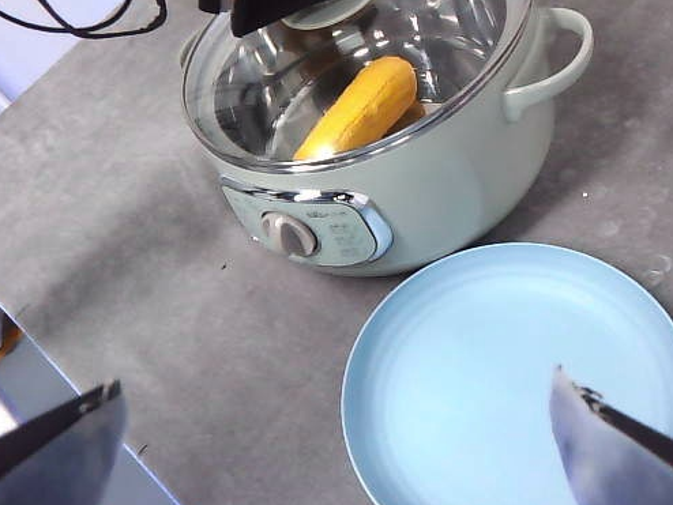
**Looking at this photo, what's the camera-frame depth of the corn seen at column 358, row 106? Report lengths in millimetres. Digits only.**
441

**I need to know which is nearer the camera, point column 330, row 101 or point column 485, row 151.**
point column 485, row 151

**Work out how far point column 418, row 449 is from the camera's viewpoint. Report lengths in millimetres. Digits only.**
372

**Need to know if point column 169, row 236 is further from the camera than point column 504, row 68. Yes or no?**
yes

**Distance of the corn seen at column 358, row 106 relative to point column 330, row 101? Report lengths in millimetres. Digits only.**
85

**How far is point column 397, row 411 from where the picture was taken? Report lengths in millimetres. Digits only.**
391

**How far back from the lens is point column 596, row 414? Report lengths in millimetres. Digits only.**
113

